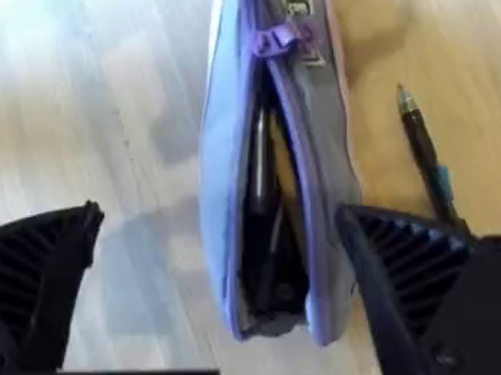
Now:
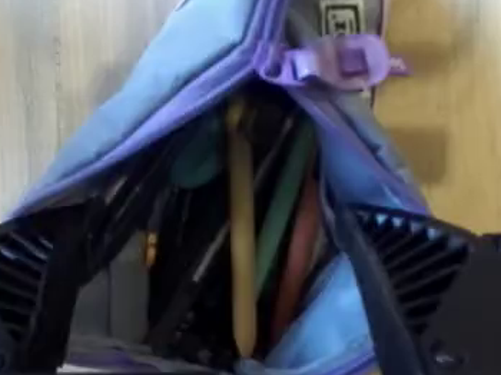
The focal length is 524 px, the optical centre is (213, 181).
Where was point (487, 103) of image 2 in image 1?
[440, 56]
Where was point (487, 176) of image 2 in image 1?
[460, 108]
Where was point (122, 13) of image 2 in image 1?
[157, 79]
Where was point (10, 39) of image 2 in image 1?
[83, 122]
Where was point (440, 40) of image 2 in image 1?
[389, 24]
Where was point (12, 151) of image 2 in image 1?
[106, 201]
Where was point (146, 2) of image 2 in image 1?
[171, 65]
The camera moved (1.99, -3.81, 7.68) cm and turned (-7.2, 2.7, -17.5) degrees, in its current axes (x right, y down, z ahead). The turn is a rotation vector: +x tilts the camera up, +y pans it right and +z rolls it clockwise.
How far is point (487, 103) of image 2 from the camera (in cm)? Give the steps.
Same point in image 1: (440, 56)
Lens distortion: small
With the camera's turn undone = (440, 56) rotated by (7.2, -2.7, 17.5) degrees = (455, 61)
Disparity in y = 61 - 103 = -42 px
Pixels from centre = 61 - 181 = -120 px
Depth = (focal length × move down - pixels from centre × move ahead) / disparity = (524 × (-3.81) - (-120) × 7.68) / (-42) = (-1996.44 - (-921.6)) / (-42) = -1074.84 / (-42) = 25.6 cm
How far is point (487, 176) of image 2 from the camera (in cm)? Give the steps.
Same point in image 1: (460, 108)
Lens distortion: small
With the camera's turn undone = (460, 108) rotated by (7.2, -2.7, 17.5) degrees = (455, 117)
Disparity in y = 117 - 176 = -59 px
Pixels from centre = 117 - 181 = -64 px
Depth = (focal length × move down - pixels from centre × move ahead) / disparity = (524 × (-3.81) - (-64) × 7.68) / (-59) = (-1996.44 - (-491.52)) / (-59) = -1504.92 / (-59) = 25.5 cm
